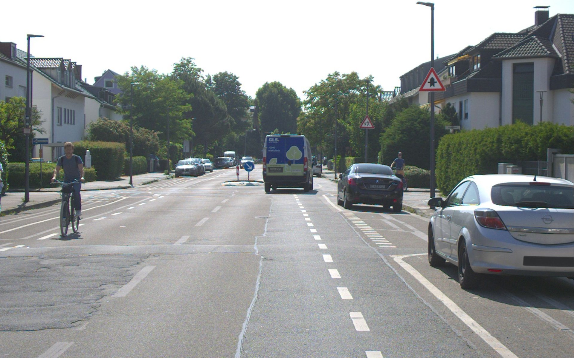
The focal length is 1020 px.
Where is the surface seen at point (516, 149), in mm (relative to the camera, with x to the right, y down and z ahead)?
(7098, -783, 31395)

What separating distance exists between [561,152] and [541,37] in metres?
36.3

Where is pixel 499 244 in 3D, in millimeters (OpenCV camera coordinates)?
(2432, 781, 11601)

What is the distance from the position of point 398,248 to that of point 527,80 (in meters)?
46.8

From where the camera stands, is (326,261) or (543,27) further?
(543,27)

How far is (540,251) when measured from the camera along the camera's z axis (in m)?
11.5

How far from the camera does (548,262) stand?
11.6 m

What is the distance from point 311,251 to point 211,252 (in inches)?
62.2

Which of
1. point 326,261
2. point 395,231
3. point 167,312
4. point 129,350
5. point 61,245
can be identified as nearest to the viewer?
point 129,350

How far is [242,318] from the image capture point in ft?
31.6

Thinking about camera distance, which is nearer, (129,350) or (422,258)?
(129,350)

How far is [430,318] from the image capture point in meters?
9.89

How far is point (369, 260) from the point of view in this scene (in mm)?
15138

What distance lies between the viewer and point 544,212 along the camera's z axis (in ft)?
38.3

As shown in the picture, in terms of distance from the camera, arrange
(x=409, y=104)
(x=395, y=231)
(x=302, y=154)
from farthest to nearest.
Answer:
(x=409, y=104) > (x=302, y=154) > (x=395, y=231)

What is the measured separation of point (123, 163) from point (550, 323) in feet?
192

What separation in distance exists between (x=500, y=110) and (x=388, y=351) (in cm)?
5659

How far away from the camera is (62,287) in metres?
11.8

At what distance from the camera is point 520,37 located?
64621mm

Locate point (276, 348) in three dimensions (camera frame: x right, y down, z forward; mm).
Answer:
(-73, 1377, 8192)

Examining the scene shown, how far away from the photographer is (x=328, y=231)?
809 inches

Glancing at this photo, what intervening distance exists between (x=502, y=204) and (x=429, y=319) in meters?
2.73

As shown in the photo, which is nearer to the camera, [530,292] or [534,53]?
[530,292]
